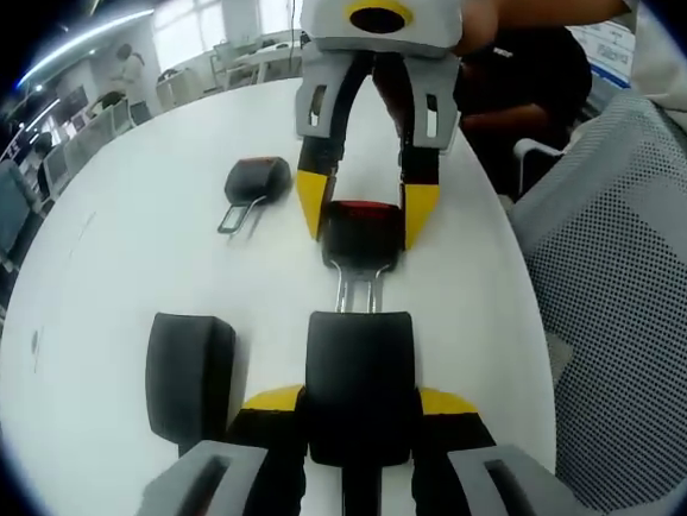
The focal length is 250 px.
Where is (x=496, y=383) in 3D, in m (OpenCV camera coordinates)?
(0.092, 0.076, 0.118)

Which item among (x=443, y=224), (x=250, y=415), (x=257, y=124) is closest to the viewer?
(x=250, y=415)

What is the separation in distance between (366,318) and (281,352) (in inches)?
2.36

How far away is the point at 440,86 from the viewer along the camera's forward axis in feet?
0.378

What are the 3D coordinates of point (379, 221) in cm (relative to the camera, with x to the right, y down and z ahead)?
(2.3, -2.3, 15.7)

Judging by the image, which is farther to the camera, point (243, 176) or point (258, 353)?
point (243, 176)

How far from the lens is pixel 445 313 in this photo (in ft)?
0.485

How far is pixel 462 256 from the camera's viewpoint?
17.3cm

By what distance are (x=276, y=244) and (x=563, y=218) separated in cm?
23.4

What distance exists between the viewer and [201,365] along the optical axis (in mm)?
107

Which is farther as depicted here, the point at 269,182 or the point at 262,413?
the point at 269,182

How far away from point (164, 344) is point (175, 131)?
46.2cm

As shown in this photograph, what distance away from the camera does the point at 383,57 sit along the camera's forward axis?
0.125 m

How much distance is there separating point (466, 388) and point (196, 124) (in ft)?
1.784

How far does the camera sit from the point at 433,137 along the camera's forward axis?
0.131 meters

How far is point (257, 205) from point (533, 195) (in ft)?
0.813

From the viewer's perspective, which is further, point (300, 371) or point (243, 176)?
point (243, 176)

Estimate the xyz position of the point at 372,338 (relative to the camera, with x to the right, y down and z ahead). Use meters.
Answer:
(0.013, 0.035, 0.106)

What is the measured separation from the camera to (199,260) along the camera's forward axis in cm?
17.8

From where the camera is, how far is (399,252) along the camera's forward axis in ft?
0.576

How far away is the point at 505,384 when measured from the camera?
117mm

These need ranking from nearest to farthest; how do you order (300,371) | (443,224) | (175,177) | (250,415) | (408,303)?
(250,415) → (300,371) → (408,303) → (443,224) → (175,177)

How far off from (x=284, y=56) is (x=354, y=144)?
1902mm
